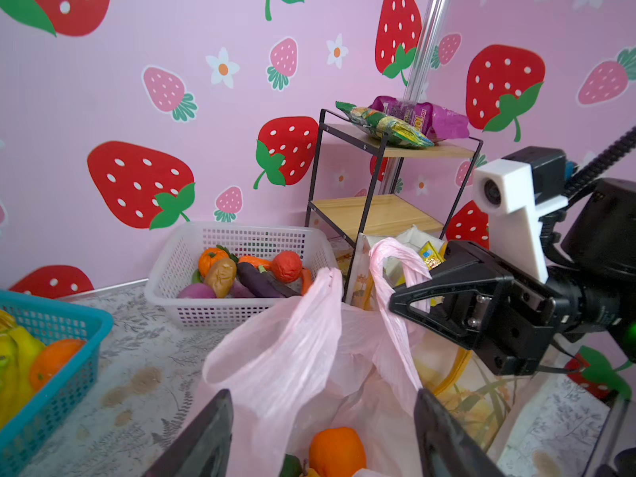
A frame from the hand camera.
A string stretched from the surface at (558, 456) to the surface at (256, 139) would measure 805mm.
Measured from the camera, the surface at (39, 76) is 427mm away.
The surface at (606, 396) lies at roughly 540mm from the camera.
